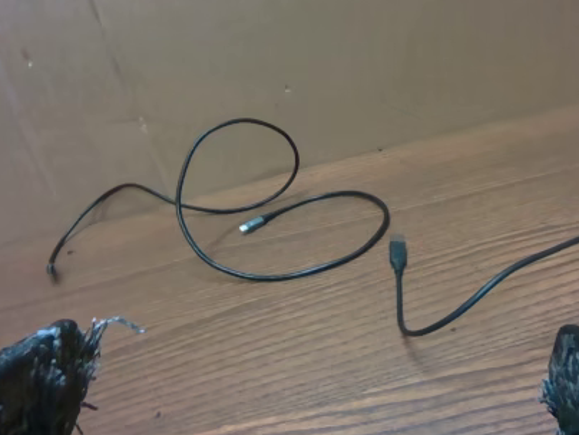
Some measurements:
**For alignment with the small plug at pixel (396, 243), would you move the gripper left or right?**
Right.

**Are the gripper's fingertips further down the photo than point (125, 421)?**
No.

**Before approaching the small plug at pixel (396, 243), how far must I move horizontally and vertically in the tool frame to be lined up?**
6.2 centimeters to the right / 16.4 centimeters down.

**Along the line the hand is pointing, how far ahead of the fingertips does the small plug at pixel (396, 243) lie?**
29.4 centimeters.

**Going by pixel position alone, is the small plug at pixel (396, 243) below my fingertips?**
No.

